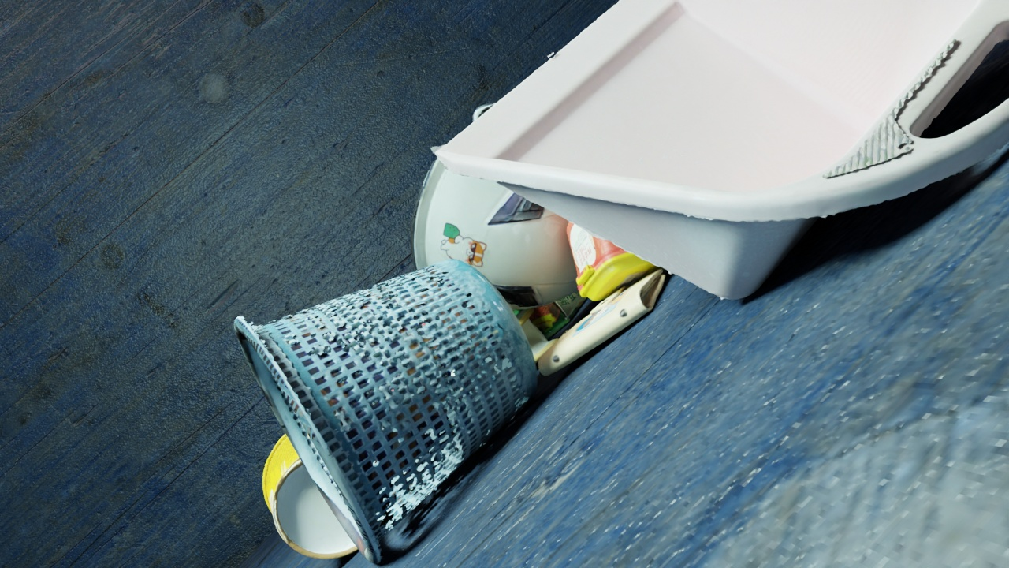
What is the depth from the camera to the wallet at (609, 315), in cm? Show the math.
Opposite edges: (537, 365), (665, 279)
Actual size across the line of sight: about 13.2 cm
Apparent size = sqrt((665 - 537)^2 + (365 - 279)^2) = 154 px
Focal length: about 720 px
Depth = focal length * actual size / apparent size = 720 * 13.2 / 154 = 61.7 cm
